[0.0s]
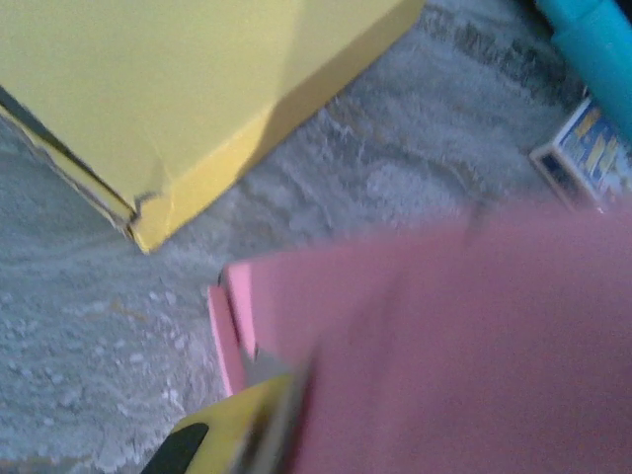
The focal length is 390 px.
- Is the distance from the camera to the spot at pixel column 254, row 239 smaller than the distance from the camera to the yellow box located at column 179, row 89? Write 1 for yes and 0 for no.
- 0
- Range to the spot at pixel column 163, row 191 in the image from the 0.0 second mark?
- 12 cm
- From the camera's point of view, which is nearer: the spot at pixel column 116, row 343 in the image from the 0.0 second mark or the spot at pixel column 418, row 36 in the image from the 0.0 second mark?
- the spot at pixel column 116, row 343 in the image from the 0.0 second mark
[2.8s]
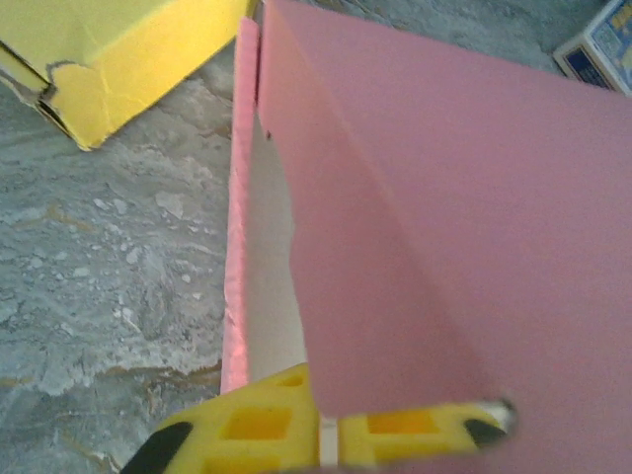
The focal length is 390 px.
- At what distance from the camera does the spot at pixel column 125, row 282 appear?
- 13 cm
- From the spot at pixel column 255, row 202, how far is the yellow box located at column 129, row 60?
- 6 cm
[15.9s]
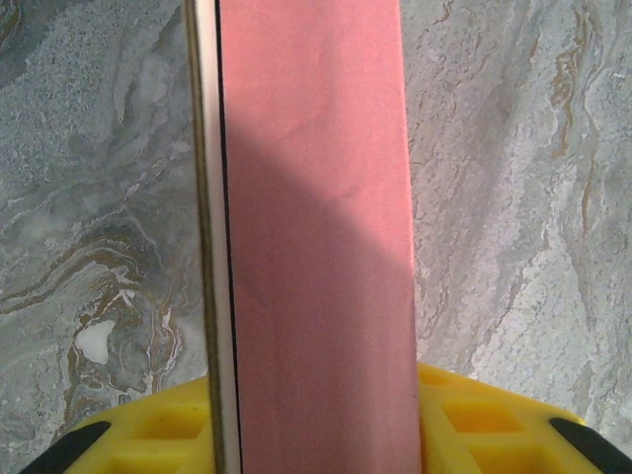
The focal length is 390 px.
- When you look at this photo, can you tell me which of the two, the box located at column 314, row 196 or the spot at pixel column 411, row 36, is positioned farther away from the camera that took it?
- the spot at pixel column 411, row 36
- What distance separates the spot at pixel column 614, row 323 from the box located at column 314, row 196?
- 20 cm
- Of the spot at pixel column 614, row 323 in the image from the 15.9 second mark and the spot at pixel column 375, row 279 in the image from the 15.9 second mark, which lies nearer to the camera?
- the spot at pixel column 375, row 279 in the image from the 15.9 second mark
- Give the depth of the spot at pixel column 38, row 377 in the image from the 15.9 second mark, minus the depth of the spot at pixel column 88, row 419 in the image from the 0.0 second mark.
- 6 cm
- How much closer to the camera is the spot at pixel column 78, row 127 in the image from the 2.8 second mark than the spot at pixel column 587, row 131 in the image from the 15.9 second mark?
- 8 cm
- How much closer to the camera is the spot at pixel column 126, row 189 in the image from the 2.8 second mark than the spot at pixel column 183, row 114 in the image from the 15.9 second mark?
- 6 cm
